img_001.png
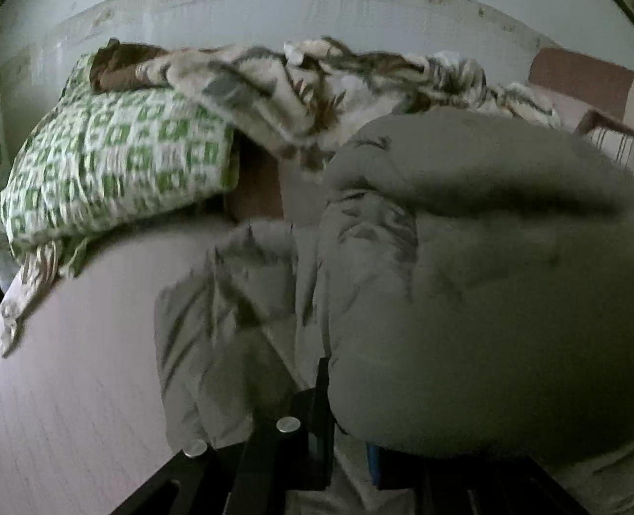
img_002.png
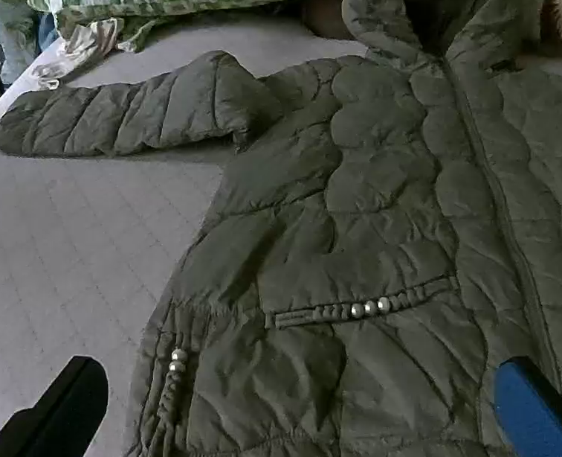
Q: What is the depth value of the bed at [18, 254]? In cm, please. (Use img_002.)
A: Around 42.2 centimetres.
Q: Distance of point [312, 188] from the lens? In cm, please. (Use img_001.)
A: Roughly 50.2 centimetres.
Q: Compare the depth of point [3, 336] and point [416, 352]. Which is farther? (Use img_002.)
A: Point [3, 336], I'd say.
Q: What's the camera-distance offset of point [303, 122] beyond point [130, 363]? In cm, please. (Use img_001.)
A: 16.9 centimetres farther.
